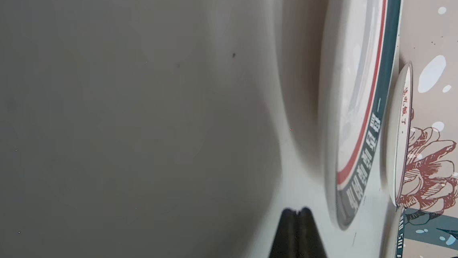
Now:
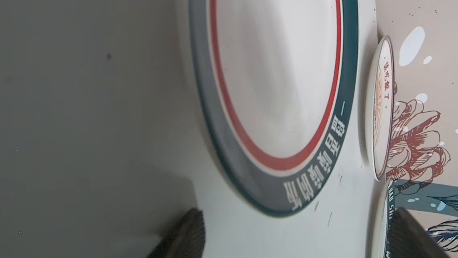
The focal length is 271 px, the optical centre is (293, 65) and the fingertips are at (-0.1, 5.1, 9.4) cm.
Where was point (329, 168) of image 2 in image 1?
[365, 183]
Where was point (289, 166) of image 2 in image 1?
[343, 178]
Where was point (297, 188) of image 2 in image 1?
[346, 199]
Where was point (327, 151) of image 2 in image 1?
[364, 166]
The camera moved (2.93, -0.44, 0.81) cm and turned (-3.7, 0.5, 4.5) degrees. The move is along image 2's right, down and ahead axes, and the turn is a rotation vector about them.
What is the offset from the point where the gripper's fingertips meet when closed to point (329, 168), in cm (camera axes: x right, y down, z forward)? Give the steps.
Same point in image 1: (365, 183)
Lens distortion: small
With the camera's turn undone = (365, 183) rotated by (3.7, -0.5, -4.5) degrees = (369, 157)
Parallax in x = 369 - 329 = 40 px
Pixels from centre = 369 - 293 = 76 px
Depth = (focal length × move right - pixels from centre × move ahead) / parallax = (271 × 2.93 - 76 × 0.81) / 40 = (794.03 - 61.56) / 40 = 732.47 / 40 = 18.3 cm
Right of the camera ≈ 2.4 cm
Down from the camera ≈ 6.5 cm
Offset = (right, down, depth) - fingertips = (2.4, 6.5, 18.3) - (-0.1, 5.1, 9.4) = (2.5, 1.4, 8.9) cm
Between the fingers? no
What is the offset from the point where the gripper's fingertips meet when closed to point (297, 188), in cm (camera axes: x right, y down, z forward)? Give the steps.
Same point in image 1: (346, 199)
Lens distortion: small
With the camera's turn undone = (346, 199) rotated by (3.7, -0.5, -4.5) degrees = (351, 173)
Parallax in x = 351 - 297 = 54 px
Pixels from centre = 351 - 293 = 58 px
Depth = (focal length × move right - pixels from centre × move ahead) / parallax = (271 × 2.93 - 58 × 0.81) / 54 = (794.03 - 46.98) / 54 = 747.05 / 54 = 13.8 cm
Right of the camera ≈ 0.2 cm
Down from the camera ≈ 5.8 cm
Offset = (right, down, depth) - fingertips = (0.2, 5.8, 13.8) - (-0.1, 5.1, 9.4) = (0.3, 0.7, 4.4) cm
Between the fingers? no
